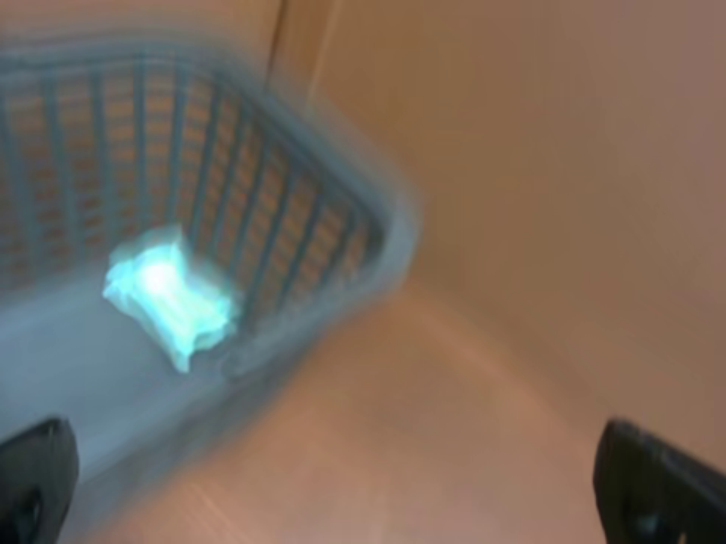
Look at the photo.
Question: What distance separates the spot at [333, 43] from the camera, in centimetres? Reply in plain English.
Answer: The range from the camera to the spot at [333, 43] is 63.1 centimetres.

Question: Estimate the distance between the camera and the spot at [167, 109]. Use centimetres. Reply in plain English.
Answer: The camera is separated from the spot at [167, 109] by 42.7 centimetres.

Question: farther from camera: the spot at [567, 179] or the spot at [126, 358]? Reply in plain English.
Answer: Of the spot at [567, 179] and the spot at [126, 358], the more distant from the viewpoint is the spot at [567, 179].

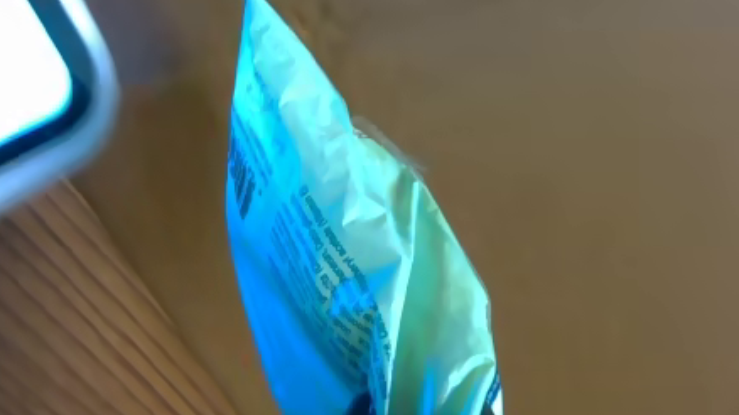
Question: What distance separates the spot at [34, 34] from the camera, in centimetres? Reply in plain English.
Answer: The range from the camera to the spot at [34, 34] is 13.8 centimetres.

Question: Estimate the distance between the camera and the spot at [54, 59]. Use centimetres. Reply in plain English.
Answer: The camera is separated from the spot at [54, 59] by 14.2 centimetres.

Question: farther from camera: the spot at [697, 100] or the spot at [255, 404]? Reply in plain English.
Answer: Of the spot at [697, 100] and the spot at [255, 404], the more distant from the viewpoint is the spot at [255, 404].

